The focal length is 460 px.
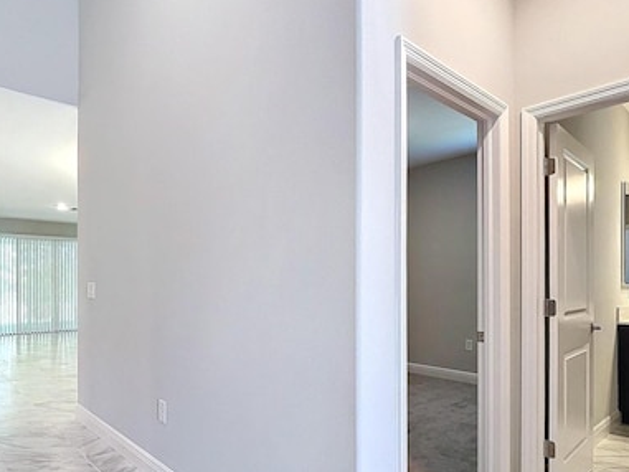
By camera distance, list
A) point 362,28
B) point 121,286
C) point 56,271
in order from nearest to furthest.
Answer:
point 362,28, point 121,286, point 56,271

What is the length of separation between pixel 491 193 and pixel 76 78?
10.7 ft

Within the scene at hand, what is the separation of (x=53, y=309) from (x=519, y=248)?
10.1 meters

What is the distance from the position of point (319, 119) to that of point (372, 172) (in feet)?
0.87

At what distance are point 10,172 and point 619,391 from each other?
22.4 ft

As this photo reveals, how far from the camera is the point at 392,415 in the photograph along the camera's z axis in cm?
150

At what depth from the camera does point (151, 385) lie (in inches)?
97.5

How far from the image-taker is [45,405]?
398 centimetres

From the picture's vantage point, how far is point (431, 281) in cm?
582

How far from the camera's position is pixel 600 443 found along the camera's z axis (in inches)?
131

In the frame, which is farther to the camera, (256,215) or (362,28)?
(256,215)

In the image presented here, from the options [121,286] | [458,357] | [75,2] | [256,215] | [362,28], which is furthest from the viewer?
[458,357]

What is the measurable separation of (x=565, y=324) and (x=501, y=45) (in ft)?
4.69

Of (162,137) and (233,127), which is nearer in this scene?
(233,127)

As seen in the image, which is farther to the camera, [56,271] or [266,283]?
[56,271]

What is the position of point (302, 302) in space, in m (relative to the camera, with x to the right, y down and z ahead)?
(-0.04, 0.24, 1.58)

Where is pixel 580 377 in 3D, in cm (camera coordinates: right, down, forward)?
(147, 80, 258)

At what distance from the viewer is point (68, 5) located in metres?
3.80

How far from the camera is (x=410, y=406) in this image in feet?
13.8

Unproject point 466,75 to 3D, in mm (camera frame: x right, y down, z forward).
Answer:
(652, -684, 2114)

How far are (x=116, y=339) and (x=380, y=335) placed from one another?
209 cm

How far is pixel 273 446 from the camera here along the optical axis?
1.66 m

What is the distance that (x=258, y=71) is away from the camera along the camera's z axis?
6.06 ft
